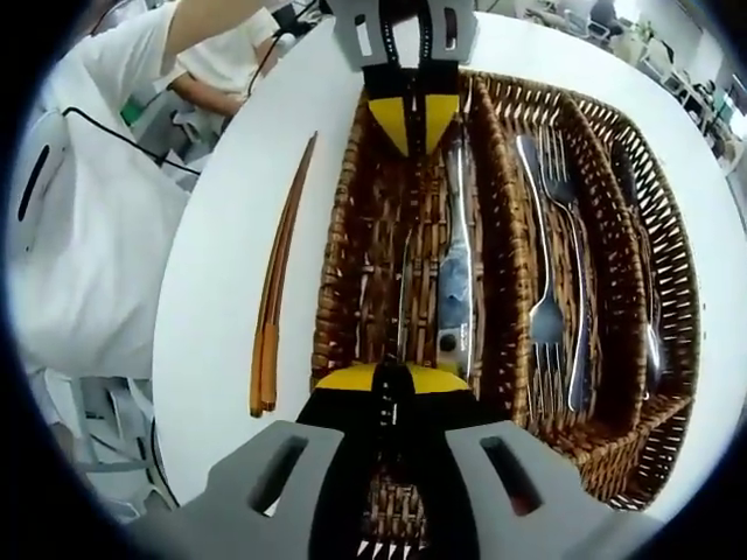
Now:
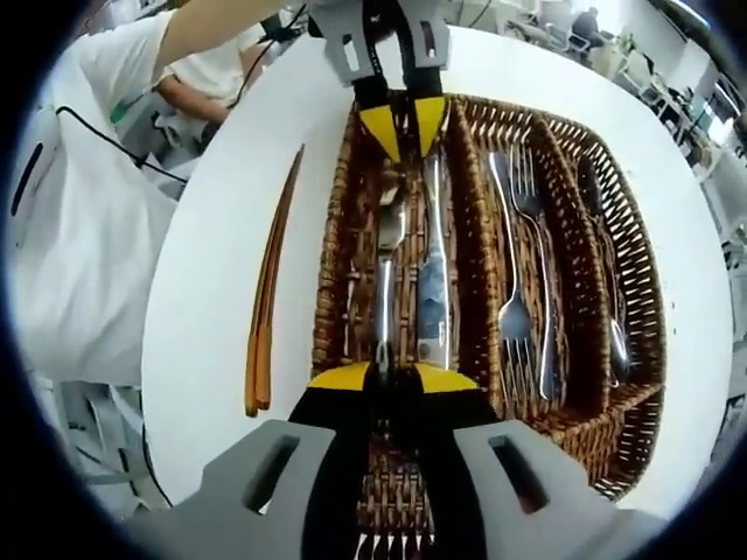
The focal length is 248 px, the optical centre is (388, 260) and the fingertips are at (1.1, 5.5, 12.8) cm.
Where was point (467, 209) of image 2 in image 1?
[494, 195]
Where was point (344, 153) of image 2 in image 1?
[355, 134]
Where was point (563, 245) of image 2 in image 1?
[598, 238]
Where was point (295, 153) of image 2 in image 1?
[308, 140]
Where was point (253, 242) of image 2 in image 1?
[265, 228]
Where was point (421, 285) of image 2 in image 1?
[443, 281]
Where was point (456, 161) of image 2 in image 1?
[481, 144]
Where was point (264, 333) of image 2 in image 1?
[270, 331]
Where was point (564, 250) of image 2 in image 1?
[599, 243]
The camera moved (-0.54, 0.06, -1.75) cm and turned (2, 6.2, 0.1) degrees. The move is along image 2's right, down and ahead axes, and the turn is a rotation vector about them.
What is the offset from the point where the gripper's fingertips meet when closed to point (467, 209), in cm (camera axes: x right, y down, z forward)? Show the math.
In image 1: (494, 195)
Lens distortion: small
Corrected for the turn = (494, 195) rotated by (-2, -6.2, -0.1) degrees = (463, 206)
Parallax in x = 463 - 467 = -4 px, too small to triangulate
Estimated depth: about 15.4 cm
Right of the camera: about 5.1 cm
Down from the camera: about -3.3 cm
Offset = (right, down, depth) - fingertips = (5.1, -3.3, 15.4) - (1.1, 5.5, 12.8) = (4.0, -8.8, 2.6) cm
Would the fingertips close on that exact spot? no
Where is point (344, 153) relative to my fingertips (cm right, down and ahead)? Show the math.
In image 1: (355, 134)
Lens distortion: small
Corrected for the turn = (355, 134) rotated by (-2, -6.2, -0.1) degrees = (328, 142)
Parallax in x = 328 - 344 = -16 px
Pixels from centre = 328 - 388 = -60 px
Depth = (focal length * move right - pixels from centre * move ahead) / parallax = (248 * (-0.54) - (-60) * (-1.75)) / (-16) = (-133.92 - 105) / (-16) = -238.92 / (-16) = 14.9 cm
Right of the camera: about -2.8 cm
Down from the camera: about -7.0 cm
Offset = (right, down, depth) - fingertips = (-2.8, -7.0, 14.9) - (1.1, 5.5, 12.8) = (-3.9, -12.5, 2.1) cm
Would the fingertips close on that exact spot? no
